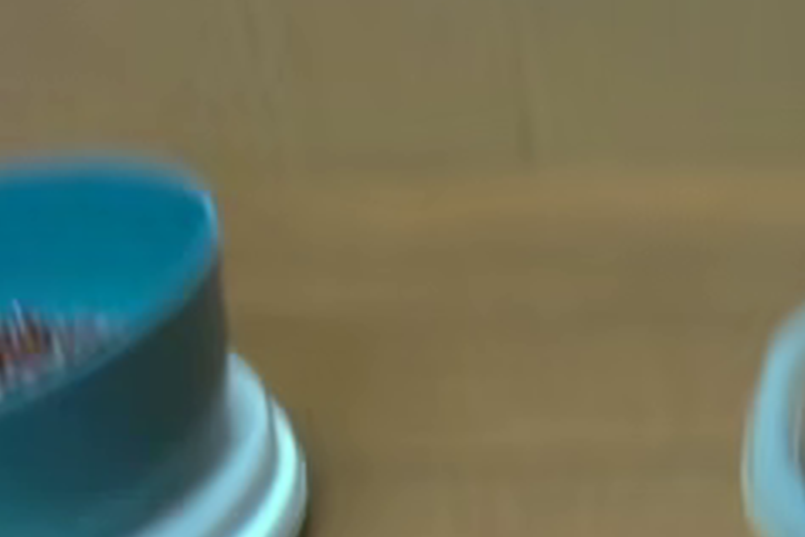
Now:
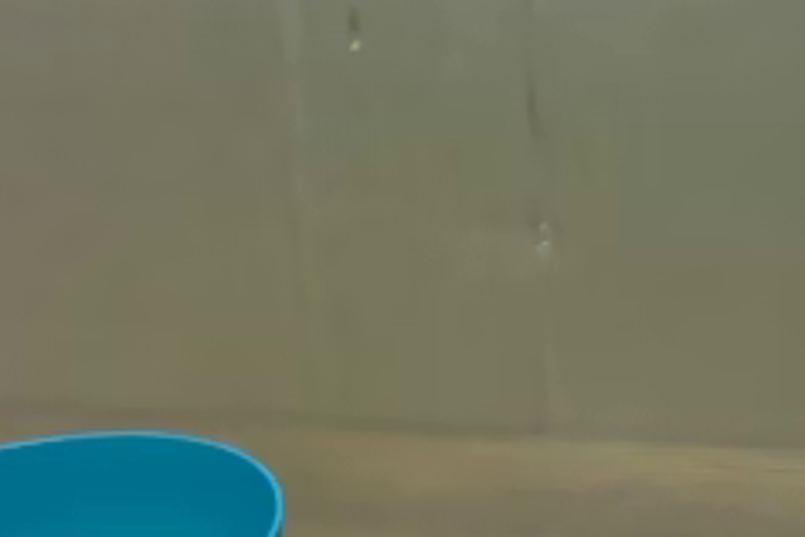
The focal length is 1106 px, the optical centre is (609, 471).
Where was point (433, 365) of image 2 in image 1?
[404, 96]
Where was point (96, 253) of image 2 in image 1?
out of view
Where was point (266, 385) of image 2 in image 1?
[228, 132]
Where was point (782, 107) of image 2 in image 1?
out of view
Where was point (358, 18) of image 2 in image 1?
out of view
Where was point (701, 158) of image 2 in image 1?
out of view
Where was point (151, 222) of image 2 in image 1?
out of view
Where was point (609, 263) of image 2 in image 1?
out of view
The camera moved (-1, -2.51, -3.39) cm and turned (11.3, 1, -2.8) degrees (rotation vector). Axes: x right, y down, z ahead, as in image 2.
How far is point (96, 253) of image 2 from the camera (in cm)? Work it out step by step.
Same point in image 1: out of view, so can't triangulate
Estimated depth ≈ 67.5 cm
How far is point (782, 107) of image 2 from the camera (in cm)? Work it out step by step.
Same point in image 1: out of view, so can't triangulate
Estimated depth ≈ 56.1 cm
